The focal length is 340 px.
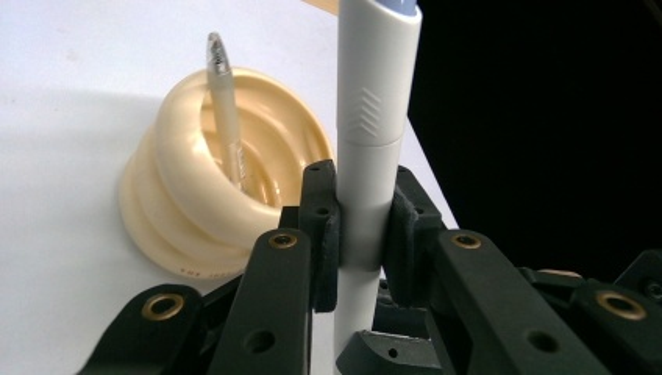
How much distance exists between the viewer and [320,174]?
10.8cm

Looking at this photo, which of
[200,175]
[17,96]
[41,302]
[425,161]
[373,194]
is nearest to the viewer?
[373,194]

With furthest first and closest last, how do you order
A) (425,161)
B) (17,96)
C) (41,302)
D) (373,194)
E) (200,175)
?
1. (425,161)
2. (17,96)
3. (41,302)
4. (200,175)
5. (373,194)

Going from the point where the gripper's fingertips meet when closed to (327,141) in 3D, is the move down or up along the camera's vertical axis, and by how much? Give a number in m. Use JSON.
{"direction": "up", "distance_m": 0.034}

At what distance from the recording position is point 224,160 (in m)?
0.177

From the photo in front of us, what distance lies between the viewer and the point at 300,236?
75 millimetres

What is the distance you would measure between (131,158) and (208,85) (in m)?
0.081

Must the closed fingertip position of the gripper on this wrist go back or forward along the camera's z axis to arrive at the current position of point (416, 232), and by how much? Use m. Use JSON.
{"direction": "back", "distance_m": 0.031}

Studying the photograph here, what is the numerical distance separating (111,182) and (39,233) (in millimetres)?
46

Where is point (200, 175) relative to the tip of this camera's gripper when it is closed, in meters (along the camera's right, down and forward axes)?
(-0.064, -0.011, 0.027)

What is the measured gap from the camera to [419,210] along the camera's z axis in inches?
3.34

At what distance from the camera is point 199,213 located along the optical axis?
0.471 feet

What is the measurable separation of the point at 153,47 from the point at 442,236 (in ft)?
0.912

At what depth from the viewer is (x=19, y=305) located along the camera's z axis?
156 millimetres

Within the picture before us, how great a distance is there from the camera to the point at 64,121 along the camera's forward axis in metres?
0.201

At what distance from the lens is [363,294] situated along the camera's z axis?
9.9 cm

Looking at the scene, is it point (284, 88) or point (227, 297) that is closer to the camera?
point (227, 297)

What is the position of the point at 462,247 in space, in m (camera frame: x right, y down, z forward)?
(0.029, 0.013, 0.073)

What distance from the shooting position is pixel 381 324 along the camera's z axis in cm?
12.5

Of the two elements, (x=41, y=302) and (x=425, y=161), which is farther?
(x=425, y=161)

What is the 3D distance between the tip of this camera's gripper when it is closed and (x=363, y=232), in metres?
0.022

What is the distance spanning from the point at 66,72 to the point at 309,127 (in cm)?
16.0

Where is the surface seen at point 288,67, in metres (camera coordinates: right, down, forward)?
(-0.046, -0.131, 0.373)

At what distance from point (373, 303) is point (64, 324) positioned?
0.159 metres

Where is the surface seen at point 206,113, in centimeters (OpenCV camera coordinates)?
(-6.0, -3.6, 16.6)

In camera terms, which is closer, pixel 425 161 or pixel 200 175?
pixel 200 175
